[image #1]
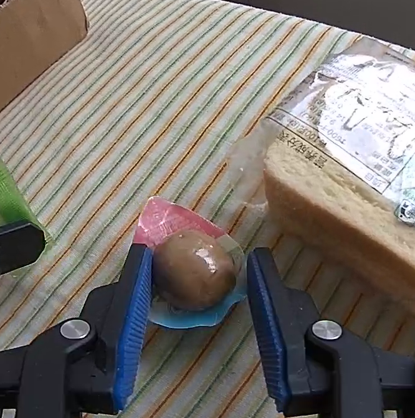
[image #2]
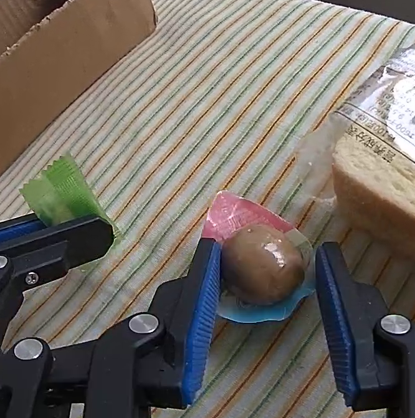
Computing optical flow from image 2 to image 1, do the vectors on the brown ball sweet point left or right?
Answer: left
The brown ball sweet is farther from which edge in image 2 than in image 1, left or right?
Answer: left
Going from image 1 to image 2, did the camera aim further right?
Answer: no
